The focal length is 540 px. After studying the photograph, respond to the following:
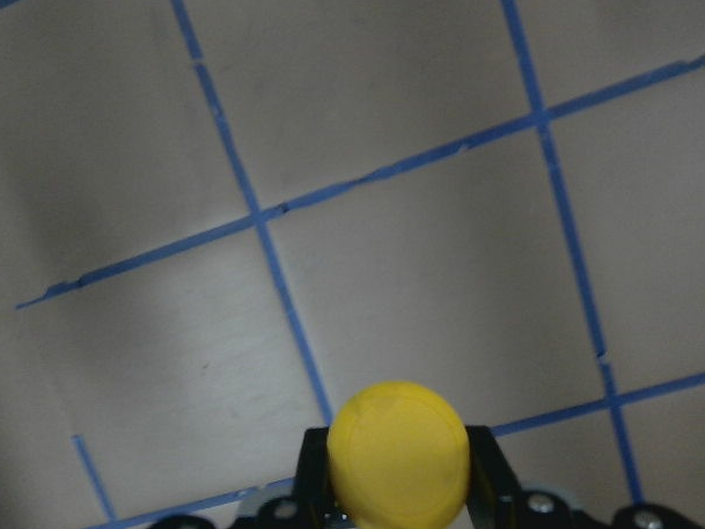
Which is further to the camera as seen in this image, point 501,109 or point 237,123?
point 237,123

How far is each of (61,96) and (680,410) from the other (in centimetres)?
58.0

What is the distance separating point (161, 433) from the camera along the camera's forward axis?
1.675 ft

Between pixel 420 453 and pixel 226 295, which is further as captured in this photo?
pixel 226 295

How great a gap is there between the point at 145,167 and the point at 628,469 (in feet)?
1.594

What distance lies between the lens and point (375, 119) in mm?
425

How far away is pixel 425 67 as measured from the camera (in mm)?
412

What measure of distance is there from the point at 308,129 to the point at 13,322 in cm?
33.6

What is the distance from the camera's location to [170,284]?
47.8 centimetres

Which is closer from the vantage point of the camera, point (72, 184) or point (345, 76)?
point (345, 76)

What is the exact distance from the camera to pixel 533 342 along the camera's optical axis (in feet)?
1.462

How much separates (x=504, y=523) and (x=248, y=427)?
412 millimetres

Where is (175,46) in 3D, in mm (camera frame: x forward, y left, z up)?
(435, 143, 175)

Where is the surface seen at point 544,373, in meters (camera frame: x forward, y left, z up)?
(0.450, -0.161, -0.091)

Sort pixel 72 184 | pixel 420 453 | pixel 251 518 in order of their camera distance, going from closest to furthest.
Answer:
pixel 251 518 → pixel 420 453 → pixel 72 184

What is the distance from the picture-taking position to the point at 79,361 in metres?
0.506

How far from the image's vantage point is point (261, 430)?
496 millimetres

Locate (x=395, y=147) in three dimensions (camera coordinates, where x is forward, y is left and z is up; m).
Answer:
(0.428, -0.034, 0.093)

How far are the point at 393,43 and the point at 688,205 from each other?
0.257 metres

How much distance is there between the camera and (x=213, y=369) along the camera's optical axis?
0.490 meters

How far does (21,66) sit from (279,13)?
228 millimetres

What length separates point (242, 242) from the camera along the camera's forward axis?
46.1cm

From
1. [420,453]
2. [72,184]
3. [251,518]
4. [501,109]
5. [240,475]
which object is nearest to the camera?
[251,518]
